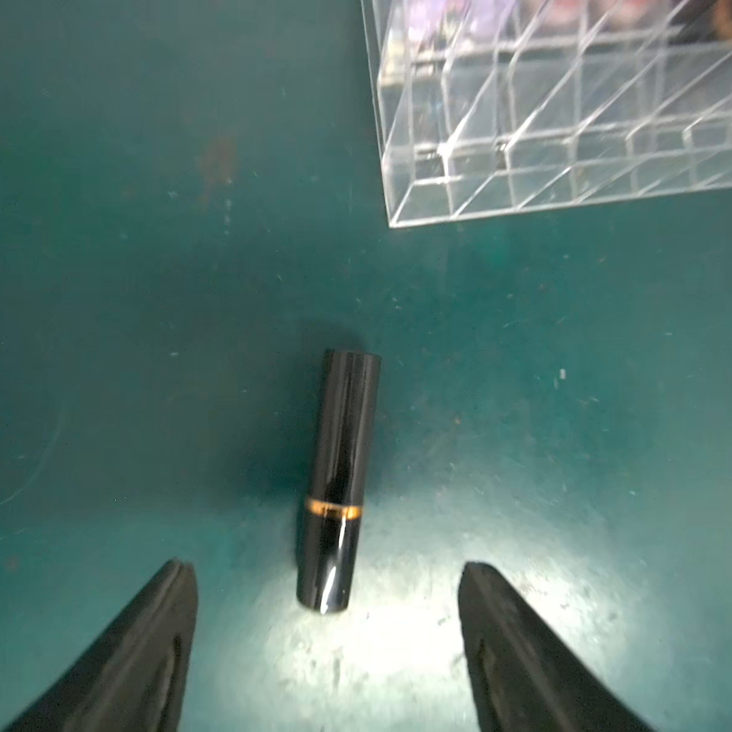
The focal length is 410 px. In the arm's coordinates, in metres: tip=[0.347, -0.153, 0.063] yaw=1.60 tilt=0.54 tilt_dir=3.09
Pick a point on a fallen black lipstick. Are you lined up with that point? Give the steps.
Fallen black lipstick: pixel (335, 468)
Where the gripper would land: (324, 536)
Gap right in the image: about 0.005 m
Gap up in the image: about 0.019 m
Image right, in the arm's axes = (cos(yaw), sin(yaw)) = (cos(1.60), sin(1.60)) = (-0.029, 1.000)
Image up, in the arm's axes = (-sin(yaw), cos(yaw)) = (-1.000, -0.029)
Move = gap right * image right + gap up * image up = 0.005 * (-0.029, 1.000) + 0.019 * (-1.000, -0.029) = (-0.019, 0.004) m
New position = tip + move = (0.347, -0.153) + (-0.019, 0.004) = (0.328, -0.149) m
Distance to move = sqrt((-0.019)^2 + 0.004^2) = 0.019 m
Lined up (within 0.02 m)? 0.019 < 0.02, so yes
